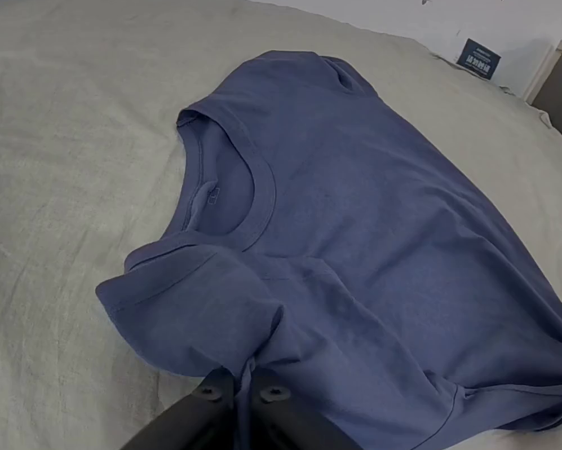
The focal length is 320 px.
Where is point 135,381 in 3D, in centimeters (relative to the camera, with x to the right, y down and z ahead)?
(-8.5, 9.4, 16.2)

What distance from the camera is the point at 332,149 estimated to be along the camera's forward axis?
330 millimetres

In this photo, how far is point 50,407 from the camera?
13.4cm

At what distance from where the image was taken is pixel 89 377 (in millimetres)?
153

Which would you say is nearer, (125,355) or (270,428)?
(270,428)

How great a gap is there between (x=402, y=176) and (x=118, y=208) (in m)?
0.283

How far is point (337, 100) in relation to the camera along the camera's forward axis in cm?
38.8

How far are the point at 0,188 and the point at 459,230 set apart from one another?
0.444 m

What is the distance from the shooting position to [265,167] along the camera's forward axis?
0.954 ft

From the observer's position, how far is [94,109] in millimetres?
299

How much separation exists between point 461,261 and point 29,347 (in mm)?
367

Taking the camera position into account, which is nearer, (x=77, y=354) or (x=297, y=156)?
(x=77, y=354)

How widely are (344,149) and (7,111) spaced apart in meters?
0.395

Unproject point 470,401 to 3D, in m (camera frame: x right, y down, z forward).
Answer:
(0.146, 0.129, 0.191)

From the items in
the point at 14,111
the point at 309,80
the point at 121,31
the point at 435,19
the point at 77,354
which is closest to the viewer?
the point at 77,354

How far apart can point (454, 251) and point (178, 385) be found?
0.273m

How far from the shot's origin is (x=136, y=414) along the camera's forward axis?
15.0 cm

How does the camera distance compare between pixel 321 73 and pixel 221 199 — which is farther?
pixel 321 73

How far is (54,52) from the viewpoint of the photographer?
1.188 ft

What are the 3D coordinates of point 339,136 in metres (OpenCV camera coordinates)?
(0.066, -0.098, 0.346)

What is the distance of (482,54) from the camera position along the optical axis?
3.198 ft

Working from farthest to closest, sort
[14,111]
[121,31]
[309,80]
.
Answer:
[121,31] → [309,80] → [14,111]

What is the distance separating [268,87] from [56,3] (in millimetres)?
684
